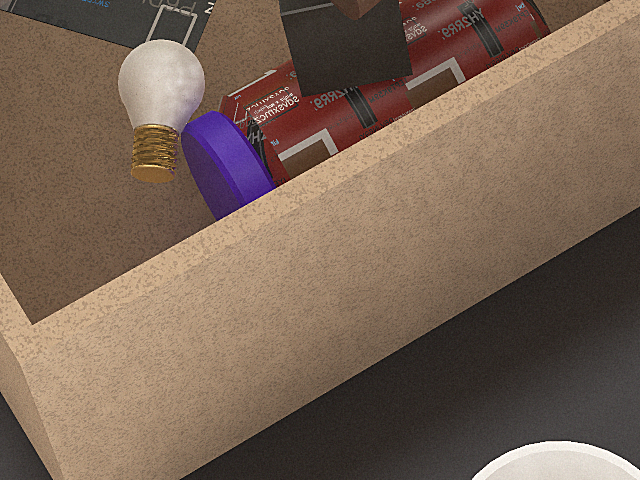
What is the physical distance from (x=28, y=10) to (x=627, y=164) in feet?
0.84

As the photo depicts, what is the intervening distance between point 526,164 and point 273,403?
0.434 ft

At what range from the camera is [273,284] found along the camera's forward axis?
61.9cm

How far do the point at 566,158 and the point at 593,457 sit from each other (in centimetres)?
11.6

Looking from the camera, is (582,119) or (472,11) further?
(472,11)

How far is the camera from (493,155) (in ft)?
2.09

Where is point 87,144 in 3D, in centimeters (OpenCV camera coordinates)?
(-9.2, -3.8, 77.8)

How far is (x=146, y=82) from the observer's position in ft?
2.34

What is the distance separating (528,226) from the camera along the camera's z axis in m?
0.71

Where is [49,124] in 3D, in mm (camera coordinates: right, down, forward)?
(-108, -46, 782)

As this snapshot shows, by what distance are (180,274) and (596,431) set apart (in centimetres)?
22.2

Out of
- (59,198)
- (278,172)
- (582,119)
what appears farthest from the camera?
(59,198)

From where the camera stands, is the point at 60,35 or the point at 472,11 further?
the point at 60,35

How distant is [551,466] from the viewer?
0.62 m

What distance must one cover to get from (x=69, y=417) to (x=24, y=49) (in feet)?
0.76

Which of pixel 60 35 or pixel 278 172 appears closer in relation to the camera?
pixel 278 172

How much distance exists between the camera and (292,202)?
1.905ft

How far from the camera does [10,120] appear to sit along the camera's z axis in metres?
0.78

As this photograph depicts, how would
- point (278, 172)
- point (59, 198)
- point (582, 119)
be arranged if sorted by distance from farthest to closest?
point (59, 198), point (278, 172), point (582, 119)

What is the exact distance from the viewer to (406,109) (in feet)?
2.35

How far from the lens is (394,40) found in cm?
69.6

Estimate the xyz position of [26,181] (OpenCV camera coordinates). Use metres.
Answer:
(-0.116, -0.023, 0.771)
